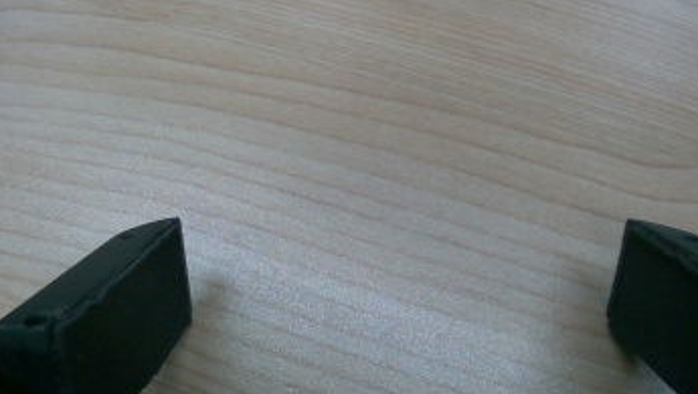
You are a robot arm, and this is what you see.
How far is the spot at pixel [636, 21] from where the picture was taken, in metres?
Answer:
0.138 metres
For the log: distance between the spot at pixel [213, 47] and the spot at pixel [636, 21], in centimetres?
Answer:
13.3 centimetres
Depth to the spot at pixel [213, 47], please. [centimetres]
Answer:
13.6 centimetres
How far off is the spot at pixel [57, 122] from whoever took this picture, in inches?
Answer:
4.9 inches
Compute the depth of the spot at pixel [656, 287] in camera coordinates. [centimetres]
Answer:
7.2 centimetres
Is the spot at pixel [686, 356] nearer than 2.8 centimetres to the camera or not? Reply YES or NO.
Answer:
NO
